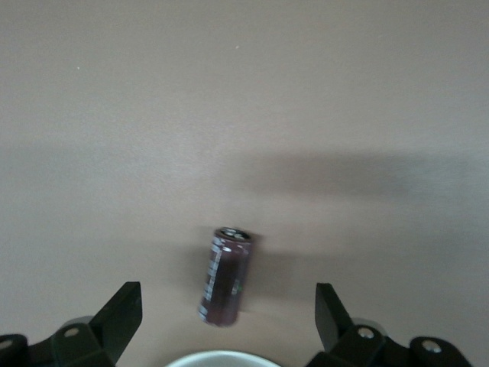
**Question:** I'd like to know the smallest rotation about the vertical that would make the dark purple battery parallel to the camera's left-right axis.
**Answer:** Roughly 77°

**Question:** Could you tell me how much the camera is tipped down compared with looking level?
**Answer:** Roughly 83°

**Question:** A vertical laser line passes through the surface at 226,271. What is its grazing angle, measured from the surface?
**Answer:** Roughly 80°

